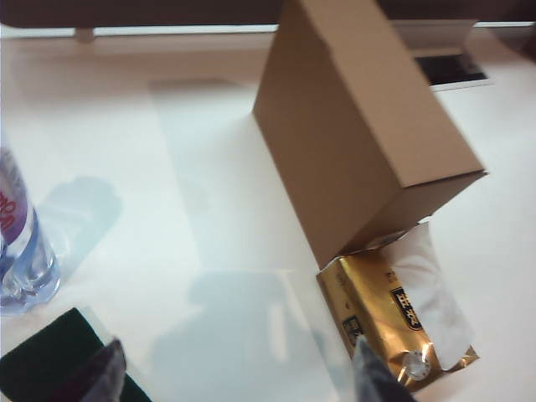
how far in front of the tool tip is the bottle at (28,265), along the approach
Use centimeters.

Roughly 15.3 centimeters.

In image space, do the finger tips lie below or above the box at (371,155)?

In the image, the finger tips are below the box at (371,155).

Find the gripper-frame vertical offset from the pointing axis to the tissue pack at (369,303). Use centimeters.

Go 17.6 centimeters down.

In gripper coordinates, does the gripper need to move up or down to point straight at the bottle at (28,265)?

Shift down.

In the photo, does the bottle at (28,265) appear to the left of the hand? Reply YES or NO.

YES.

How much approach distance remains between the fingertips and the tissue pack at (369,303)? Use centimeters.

20.1 centimeters more.

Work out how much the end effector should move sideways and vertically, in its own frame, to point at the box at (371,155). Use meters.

Move 0.084 meters right and 0.036 meters down.

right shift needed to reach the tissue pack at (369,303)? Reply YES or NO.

YES.

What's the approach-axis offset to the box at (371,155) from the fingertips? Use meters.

I'd say 0.221 meters.

